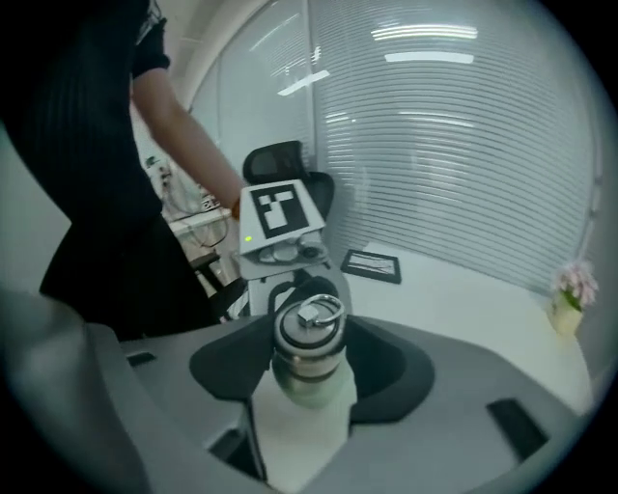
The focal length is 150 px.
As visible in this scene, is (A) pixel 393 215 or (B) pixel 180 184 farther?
(B) pixel 180 184

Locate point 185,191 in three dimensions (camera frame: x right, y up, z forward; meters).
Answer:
(-0.799, 0.344, 0.740)

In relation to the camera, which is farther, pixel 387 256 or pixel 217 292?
pixel 217 292

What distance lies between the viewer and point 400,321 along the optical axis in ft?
0.748

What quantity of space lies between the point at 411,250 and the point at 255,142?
0.956 m

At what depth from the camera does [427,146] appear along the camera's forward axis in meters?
0.311

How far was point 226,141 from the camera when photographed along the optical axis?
0.905 metres

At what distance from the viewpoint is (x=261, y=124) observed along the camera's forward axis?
2.116 ft

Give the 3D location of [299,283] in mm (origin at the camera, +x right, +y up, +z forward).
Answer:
(-12, -46, 173)

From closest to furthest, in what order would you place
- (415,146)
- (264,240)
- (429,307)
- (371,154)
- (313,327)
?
(313,327) → (264,240) → (429,307) → (415,146) → (371,154)

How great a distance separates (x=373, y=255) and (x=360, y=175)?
292mm

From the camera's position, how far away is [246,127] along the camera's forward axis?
0.720 meters

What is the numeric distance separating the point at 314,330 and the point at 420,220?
0.496 meters

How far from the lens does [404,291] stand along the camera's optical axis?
0.291 metres

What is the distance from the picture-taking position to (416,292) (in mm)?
283

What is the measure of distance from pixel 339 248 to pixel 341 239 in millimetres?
45

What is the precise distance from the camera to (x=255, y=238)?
0.130 meters
